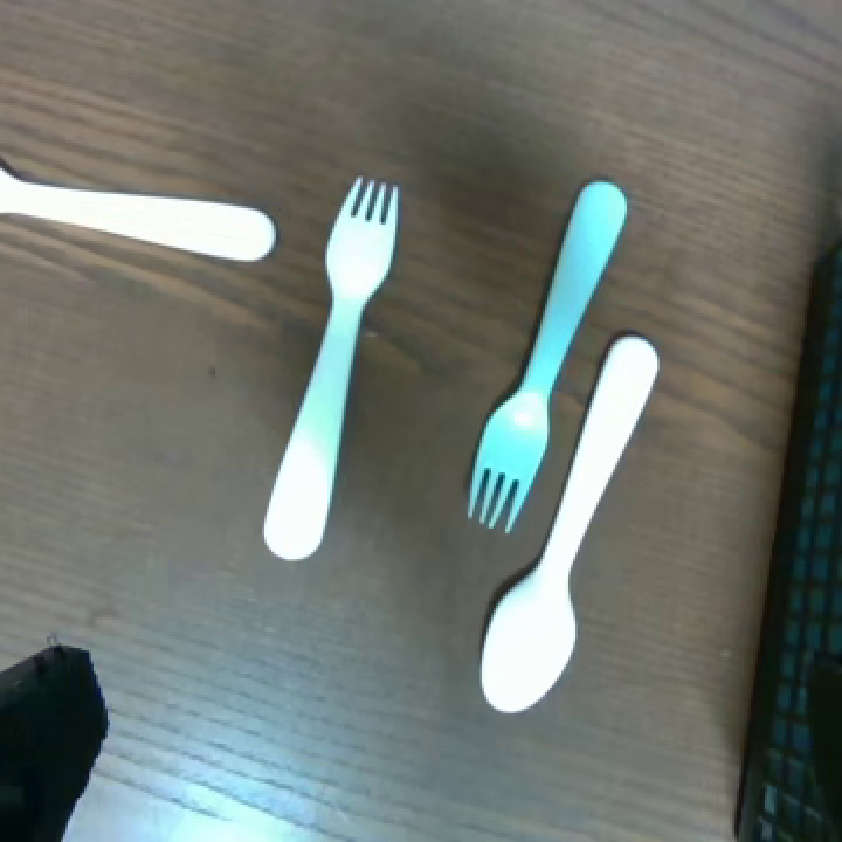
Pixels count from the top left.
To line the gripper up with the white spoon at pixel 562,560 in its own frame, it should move 5 cm to the right and 11 cm down.
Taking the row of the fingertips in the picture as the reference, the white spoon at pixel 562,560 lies above it.
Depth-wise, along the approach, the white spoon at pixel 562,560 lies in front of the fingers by 18 cm.
